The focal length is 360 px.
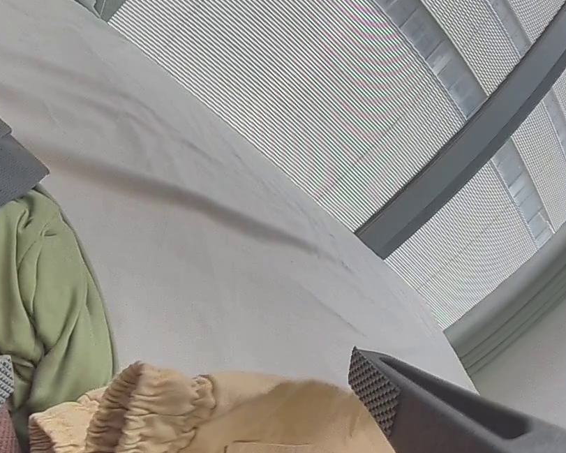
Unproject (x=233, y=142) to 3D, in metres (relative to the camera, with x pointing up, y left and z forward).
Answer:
(0.218, 0.123, 0.918)

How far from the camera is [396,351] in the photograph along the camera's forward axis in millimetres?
699

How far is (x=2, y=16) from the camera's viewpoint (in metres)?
0.34

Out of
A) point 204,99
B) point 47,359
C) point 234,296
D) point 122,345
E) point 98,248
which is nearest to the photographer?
point 47,359

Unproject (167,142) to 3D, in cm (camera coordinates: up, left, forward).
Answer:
(12.4, 16.9, 50.7)

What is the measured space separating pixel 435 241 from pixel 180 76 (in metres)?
1.24

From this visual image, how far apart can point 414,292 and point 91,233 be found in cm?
156.2

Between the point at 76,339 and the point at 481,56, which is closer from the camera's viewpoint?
the point at 76,339

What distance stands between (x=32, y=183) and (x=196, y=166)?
37.0 cm

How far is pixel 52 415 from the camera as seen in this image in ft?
0.39

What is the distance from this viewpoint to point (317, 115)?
1254 mm

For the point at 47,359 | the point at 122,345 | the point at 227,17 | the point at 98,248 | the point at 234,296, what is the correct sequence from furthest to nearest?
the point at 227,17, the point at 234,296, the point at 98,248, the point at 122,345, the point at 47,359

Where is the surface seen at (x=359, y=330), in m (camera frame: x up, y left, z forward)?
(-0.169, -0.129, 0.605)

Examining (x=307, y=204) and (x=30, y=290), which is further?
(x=307, y=204)

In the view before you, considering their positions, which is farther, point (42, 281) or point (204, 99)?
point (204, 99)

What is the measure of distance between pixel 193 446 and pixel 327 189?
1355 millimetres

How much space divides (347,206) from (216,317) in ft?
4.11

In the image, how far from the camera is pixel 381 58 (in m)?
1.19

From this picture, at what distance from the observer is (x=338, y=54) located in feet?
3.77

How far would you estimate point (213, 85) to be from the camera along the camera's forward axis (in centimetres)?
110.0

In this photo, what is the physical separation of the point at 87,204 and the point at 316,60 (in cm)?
105.8

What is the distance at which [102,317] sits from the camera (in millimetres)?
177

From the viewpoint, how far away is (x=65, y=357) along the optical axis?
0.456ft
